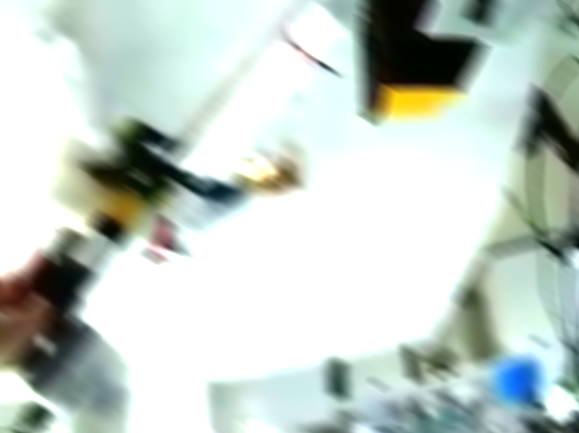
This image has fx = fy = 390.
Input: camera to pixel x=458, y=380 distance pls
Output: approximately 237.5cm
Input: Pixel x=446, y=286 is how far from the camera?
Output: approximately 73.6cm
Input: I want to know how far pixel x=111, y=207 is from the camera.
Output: approximately 28.2cm
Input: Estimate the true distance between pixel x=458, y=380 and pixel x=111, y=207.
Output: approximately 271.3cm
